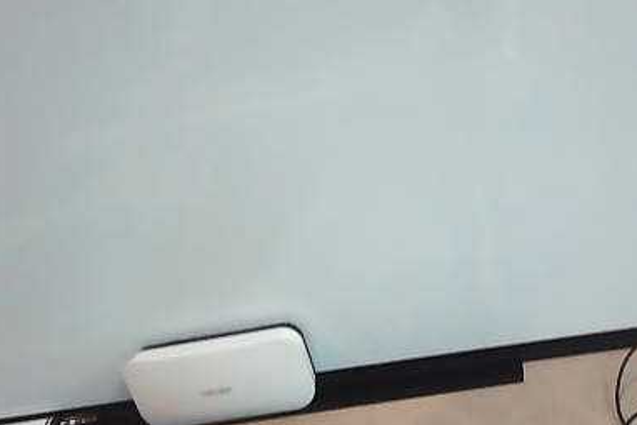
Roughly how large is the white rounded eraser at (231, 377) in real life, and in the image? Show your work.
Actual span ≈ 13.5 cm
Endpoints: (128, 394), (312, 364)
Apparent span = √((312 - 128)² + (394 - 364)²) = 186 px
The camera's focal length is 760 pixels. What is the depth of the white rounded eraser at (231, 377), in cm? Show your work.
Depth = focal length · actual span / apparent span = 760 · 13.5 / 186 = 55.2 cm
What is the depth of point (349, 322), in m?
0.523
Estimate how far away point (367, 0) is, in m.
0.423
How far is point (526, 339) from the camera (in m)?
0.518
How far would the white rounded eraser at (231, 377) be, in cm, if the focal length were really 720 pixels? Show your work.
Depth = focal length · actual span / apparent span = 720 · 13.5 / 186 = 52.3 cm
